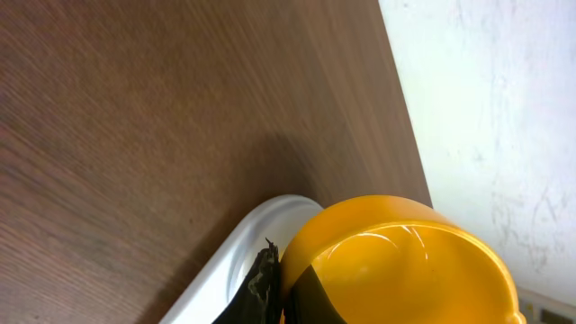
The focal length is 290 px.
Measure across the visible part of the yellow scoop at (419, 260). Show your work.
Physical span ≈ 6.3 cm
Opposite edges: (282, 260), (499, 260)
Span in the image = 499 - 282 = 217 px
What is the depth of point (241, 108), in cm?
26.3
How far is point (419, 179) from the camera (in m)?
0.567
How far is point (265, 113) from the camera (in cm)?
28.2
